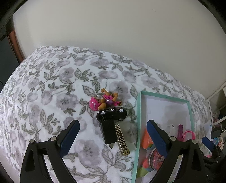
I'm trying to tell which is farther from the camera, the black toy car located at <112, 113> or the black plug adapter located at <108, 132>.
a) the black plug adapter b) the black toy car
b
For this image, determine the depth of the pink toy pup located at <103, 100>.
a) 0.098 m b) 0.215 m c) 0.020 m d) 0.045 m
b
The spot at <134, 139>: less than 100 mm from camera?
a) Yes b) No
b
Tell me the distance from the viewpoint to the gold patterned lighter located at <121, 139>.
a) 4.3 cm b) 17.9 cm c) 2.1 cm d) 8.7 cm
b
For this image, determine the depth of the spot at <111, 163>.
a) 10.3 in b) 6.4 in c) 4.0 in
b
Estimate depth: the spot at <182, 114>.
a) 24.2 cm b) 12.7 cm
a
